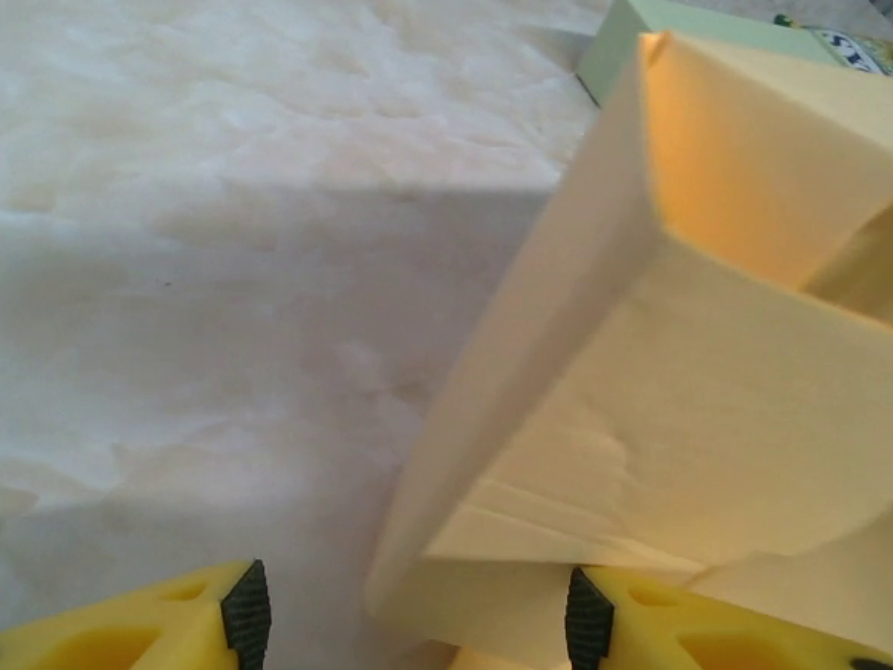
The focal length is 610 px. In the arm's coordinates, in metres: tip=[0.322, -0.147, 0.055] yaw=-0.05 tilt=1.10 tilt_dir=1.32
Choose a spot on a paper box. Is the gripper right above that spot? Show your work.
Paper box: at (678, 398)
Where the gripper would land: (344, 645)
Error right in the picture ≈ 0.010 m
Error up in the picture ≈ 0.008 m
Picture right, in the arm's axes = (cos(yaw), sin(yaw)) = (cos(-0.05), sin(-0.05)) = (0.999, -0.050)
Picture up, in the arm's axes = (-sin(yaw), cos(yaw)) = (0.050, 0.999)
Move = error right × picture right + error up × picture up = 0.010 × (0.999, -0.050) + 0.008 × (0.050, 0.999) = (0.010, 0.007) m
Goal = tip + move = (0.322, -0.147) + (0.010, 0.007) = (0.332, -0.140) m
Distance to move = √(0.010² + 0.007²) = 0.012 m
Lined up (within 0.02 m)? 0.012 < 0.02, so yes
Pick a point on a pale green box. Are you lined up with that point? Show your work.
Pale green box: at (594, 72)
Where the gripper would land: (344, 645)
Error right in the picture ≈ 0.098 m
Error up in the picture ≈ 0.256 m
Picture right, in the arm's axes = (cos(yaw), sin(yaw)) = (cos(-0.05), sin(-0.05)) = (0.999, -0.050)
Picture up, in the arm's axes = (-sin(yaw), cos(yaw)) = (0.050, 0.999)
Move = error right × picture right + error up × picture up = 0.098 × (0.999, -0.050) + 0.256 × (0.050, 0.999) = (0.111, 0.251) m
Goal = tip + move = (0.322, -0.147) + (0.111, 0.251) = (0.433, 0.104) m
Distance to move = √(0.111² + 0.251²) = 0.274 m
Lined up (within 0.02 m)? 0.274 ≥ 0.02, so no
